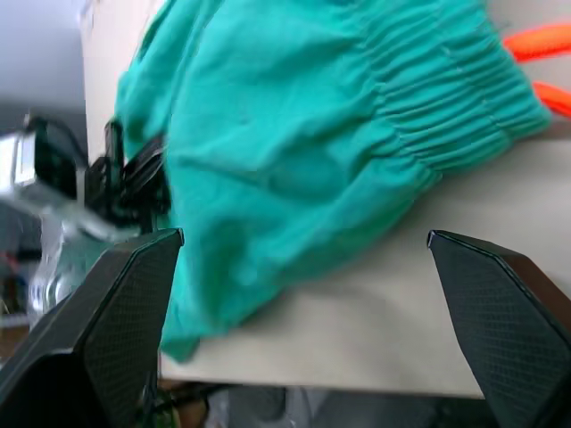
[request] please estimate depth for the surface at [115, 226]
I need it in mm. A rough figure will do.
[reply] Depth: 278 mm.
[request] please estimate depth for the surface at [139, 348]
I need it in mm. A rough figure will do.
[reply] Depth: 71 mm.
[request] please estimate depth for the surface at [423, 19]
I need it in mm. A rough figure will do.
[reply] Depth: 94 mm.
